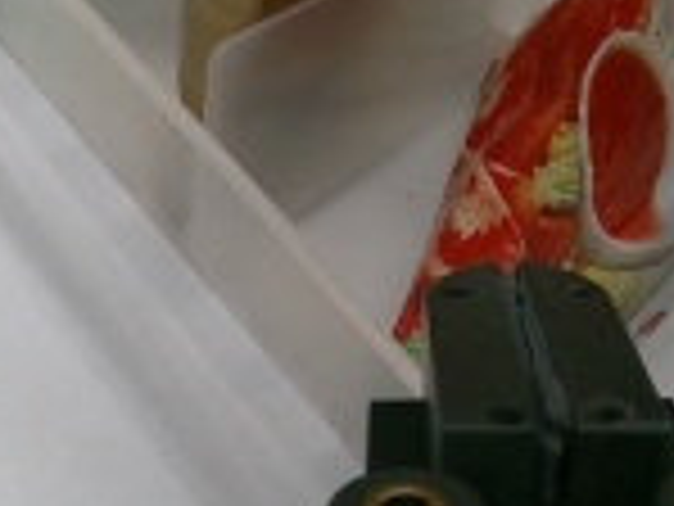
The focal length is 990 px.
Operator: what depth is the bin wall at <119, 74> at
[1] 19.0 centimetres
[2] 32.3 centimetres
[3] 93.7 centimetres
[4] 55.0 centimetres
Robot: 1
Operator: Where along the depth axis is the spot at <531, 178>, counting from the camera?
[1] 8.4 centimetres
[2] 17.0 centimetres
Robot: 2
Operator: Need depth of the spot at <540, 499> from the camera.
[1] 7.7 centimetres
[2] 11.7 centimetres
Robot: 1
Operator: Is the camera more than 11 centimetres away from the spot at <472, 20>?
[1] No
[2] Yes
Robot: 2
